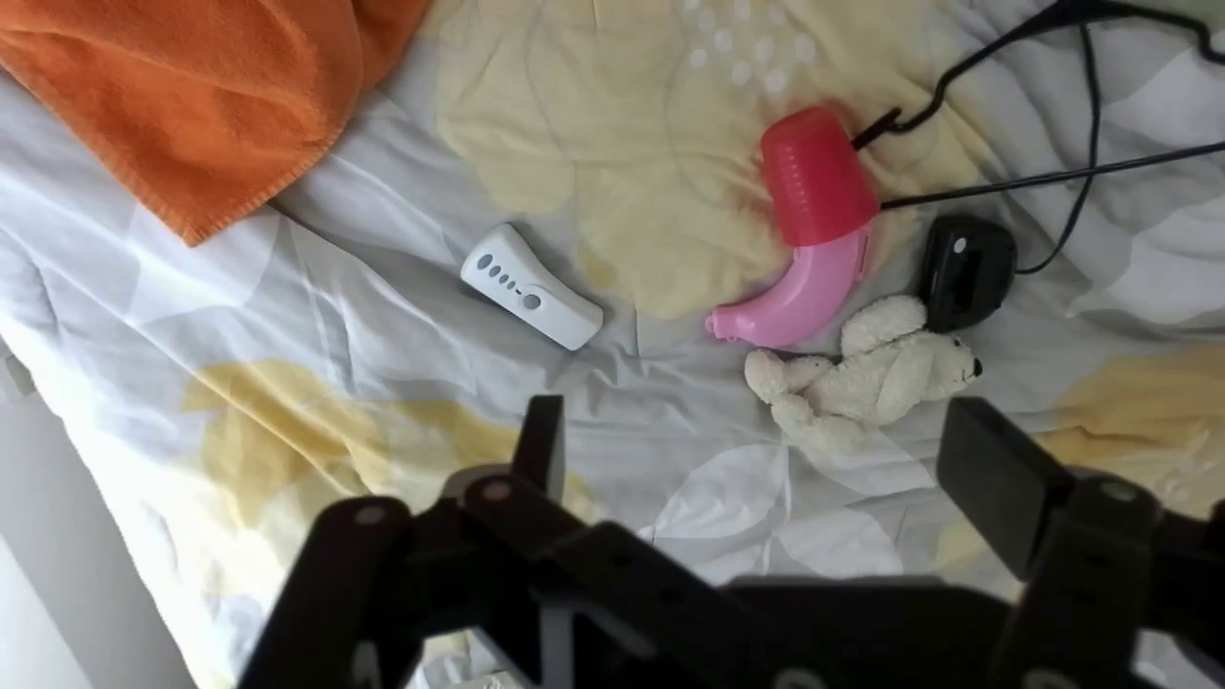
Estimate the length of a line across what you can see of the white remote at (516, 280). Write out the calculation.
True size: about 12.9 cm
Opposite edges: (477, 244), (584, 343)
Apparent size = sqrt((584 - 477)^2 + (343 - 244)^2) = 146 px
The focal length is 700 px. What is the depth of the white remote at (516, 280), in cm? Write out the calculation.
Depth = focal length * true size / apparent size = 700 * 12.9 / 146 = 61.8 cm
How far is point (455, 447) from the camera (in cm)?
68.2
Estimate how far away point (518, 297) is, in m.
0.605
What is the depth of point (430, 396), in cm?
64.8
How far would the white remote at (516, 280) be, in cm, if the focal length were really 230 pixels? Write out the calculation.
Depth = focal length * true size / apparent size = 230 * 12.9 / 146 = 20.3 cm
